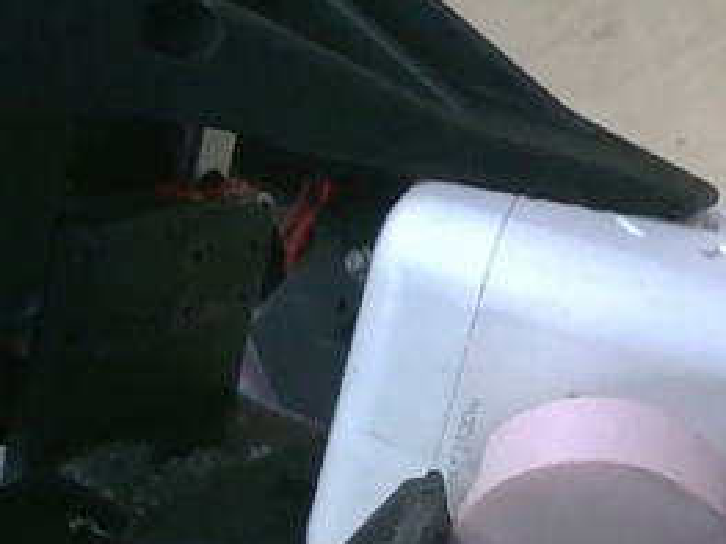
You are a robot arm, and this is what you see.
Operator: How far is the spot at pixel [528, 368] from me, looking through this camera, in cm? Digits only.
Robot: 14.9
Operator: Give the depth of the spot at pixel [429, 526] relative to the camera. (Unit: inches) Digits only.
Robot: 5.2
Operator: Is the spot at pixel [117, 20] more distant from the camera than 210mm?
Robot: no
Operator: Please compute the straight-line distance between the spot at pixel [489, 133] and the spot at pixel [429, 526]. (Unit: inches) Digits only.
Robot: 2.2
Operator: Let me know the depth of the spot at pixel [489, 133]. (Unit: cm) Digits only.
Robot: 16.1
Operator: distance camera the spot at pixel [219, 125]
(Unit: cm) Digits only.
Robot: 15.6
